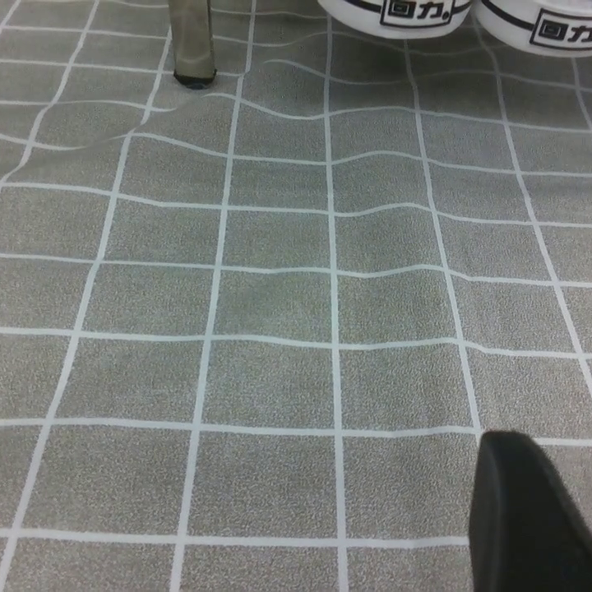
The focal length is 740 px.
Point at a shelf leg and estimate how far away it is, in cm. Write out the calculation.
Position in the image: (191, 41)
Opposite edges: (172, 45), (213, 42)
Size in pixels = √((213 − 172)² + (45 − 42)²) = 41 px
Real size ≈ 2.3 cm
Depth = focal length × real size / size in pixels = 740 × 2.3 / 41 = 41.5 cm
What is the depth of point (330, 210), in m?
0.355
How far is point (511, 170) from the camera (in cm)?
39.2
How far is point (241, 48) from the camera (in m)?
0.459
